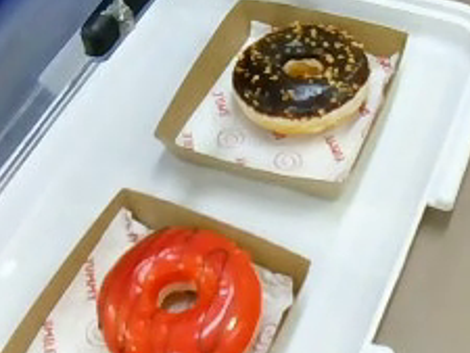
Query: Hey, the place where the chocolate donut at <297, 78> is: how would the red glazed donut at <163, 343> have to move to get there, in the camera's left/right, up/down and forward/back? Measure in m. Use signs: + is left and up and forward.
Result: [-0.075, 0.154, 0.119]
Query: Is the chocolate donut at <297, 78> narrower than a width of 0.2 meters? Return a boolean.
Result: true
